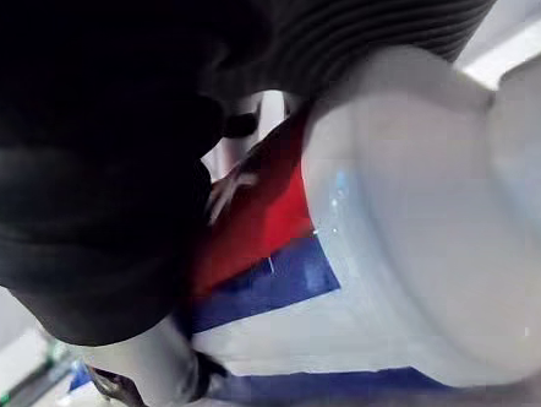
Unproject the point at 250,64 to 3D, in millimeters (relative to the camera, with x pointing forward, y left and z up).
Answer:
(69, 3, 24)

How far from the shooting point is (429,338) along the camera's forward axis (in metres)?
0.065

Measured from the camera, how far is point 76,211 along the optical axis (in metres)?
0.062

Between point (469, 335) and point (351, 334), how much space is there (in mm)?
22

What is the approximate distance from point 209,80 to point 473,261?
55mm

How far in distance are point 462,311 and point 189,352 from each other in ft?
0.252

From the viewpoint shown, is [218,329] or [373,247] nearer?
[373,247]

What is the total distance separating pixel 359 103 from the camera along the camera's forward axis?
6.7 cm

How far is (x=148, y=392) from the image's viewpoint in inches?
4.16

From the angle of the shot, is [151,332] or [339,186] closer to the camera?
[339,186]

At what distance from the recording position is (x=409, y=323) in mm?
65

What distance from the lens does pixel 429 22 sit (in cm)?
8.0

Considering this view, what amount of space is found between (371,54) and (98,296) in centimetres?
6.9

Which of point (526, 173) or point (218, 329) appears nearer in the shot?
point (526, 173)

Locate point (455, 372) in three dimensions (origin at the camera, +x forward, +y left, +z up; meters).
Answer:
(0.066, -0.035, -0.032)

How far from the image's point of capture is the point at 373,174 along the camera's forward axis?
0.212 feet

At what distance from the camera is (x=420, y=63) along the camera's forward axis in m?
0.065

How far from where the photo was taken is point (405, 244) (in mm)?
64

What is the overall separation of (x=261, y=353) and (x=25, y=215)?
0.063 meters

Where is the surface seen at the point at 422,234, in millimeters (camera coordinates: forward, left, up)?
(66, -27, -6)

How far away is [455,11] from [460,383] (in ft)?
0.245
